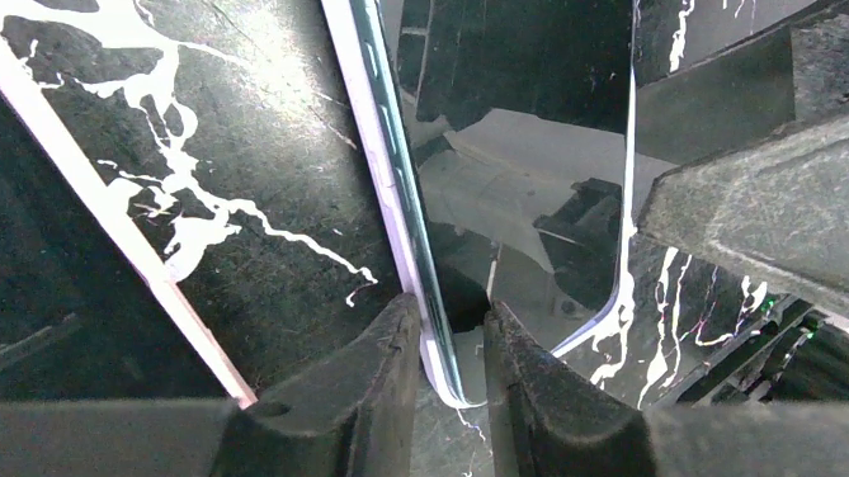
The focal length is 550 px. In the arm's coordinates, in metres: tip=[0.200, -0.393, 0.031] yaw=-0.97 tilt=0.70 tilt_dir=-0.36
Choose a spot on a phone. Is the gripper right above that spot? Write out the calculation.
Phone: pixel (481, 22)
Where the gripper would land: (442, 302)
Gap right in the image ≈ 0.013 m
Gap up in the image ≈ 0.071 m
Image right, in the arm's axes = (cos(yaw), sin(yaw)) = (cos(-0.97), sin(-0.97)) = (0.565, -0.825)
Image up, in the arm's axes = (-sin(yaw), cos(yaw)) = (0.825, 0.565)
Move = gap right × image right + gap up × image up = 0.013 × (0.565, -0.825) + 0.071 × (0.825, 0.565) = (0.066, 0.029) m
Target = tip + move = (0.200, -0.393) + (0.066, 0.029) = (0.266, -0.364) m
Length of the move = √(0.066² + 0.029²) = 0.072 m
Lined up (within 0.02 m)? 0.072 ≥ 0.02, so no
